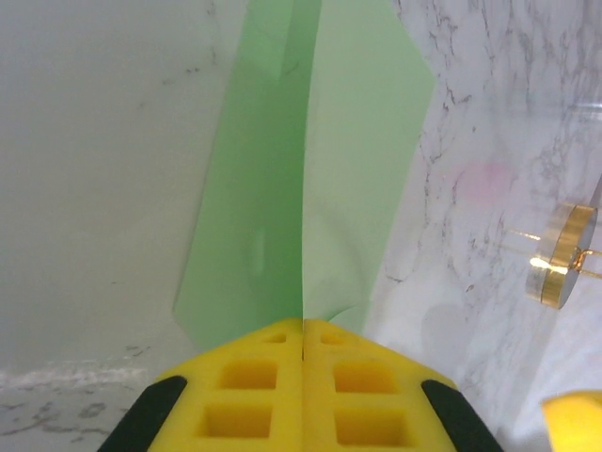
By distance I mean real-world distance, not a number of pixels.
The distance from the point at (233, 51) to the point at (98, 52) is 3.2 cm.
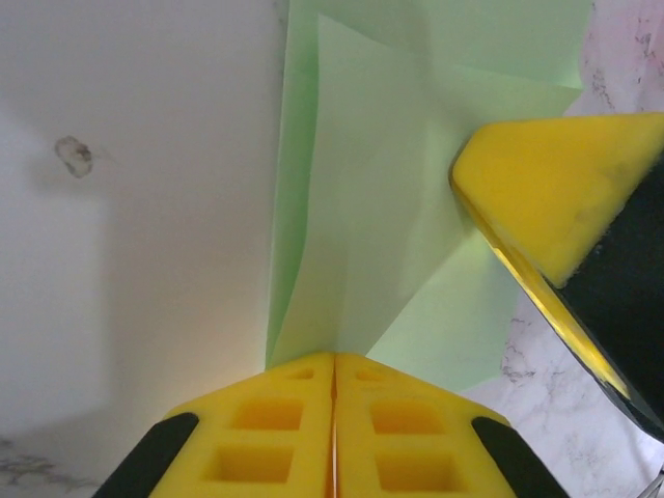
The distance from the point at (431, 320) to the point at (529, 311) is 5.8 cm.
